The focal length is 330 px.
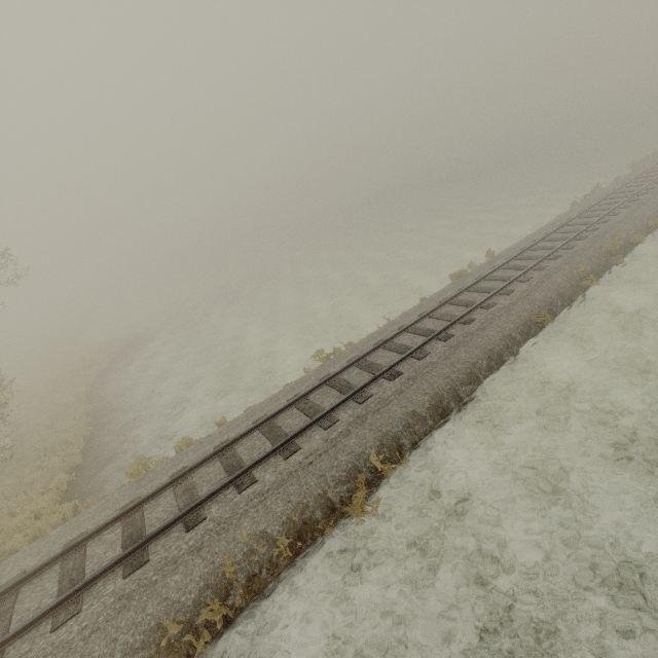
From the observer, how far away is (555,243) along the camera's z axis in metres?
17.8

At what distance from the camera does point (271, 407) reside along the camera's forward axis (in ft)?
38.4

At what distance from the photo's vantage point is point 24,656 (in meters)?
6.40

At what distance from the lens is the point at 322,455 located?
903cm

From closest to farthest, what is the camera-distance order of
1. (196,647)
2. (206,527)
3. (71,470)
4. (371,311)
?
(196,647) < (206,527) < (71,470) < (371,311)

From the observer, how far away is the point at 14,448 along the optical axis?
16078mm

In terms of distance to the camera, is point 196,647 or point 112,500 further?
point 112,500

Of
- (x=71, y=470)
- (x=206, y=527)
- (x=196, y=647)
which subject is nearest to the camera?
(x=196, y=647)

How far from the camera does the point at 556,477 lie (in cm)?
766

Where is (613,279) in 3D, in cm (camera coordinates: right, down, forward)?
(1270, -223, 1470)

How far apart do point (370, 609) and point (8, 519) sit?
12.8m

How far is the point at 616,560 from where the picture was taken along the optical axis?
5.94m

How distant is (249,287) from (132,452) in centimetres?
2442

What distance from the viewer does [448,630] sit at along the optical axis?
18.7ft

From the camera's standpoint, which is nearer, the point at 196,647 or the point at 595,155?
the point at 196,647

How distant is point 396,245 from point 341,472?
29.8 m

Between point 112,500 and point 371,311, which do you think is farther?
point 371,311

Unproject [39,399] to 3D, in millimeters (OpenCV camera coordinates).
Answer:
(-18817, 4579, 21391)

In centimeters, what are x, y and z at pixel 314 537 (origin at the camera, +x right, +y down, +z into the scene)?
(-34, 478, 755)
